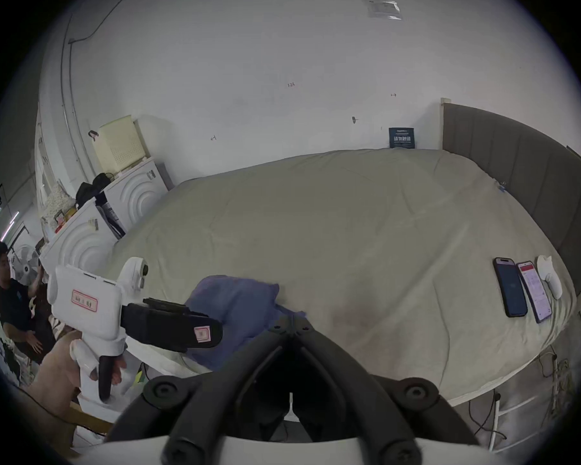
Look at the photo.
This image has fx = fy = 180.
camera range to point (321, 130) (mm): 1021
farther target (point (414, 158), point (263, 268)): point (414, 158)
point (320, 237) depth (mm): 432
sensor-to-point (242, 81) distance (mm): 881
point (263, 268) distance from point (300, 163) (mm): 725
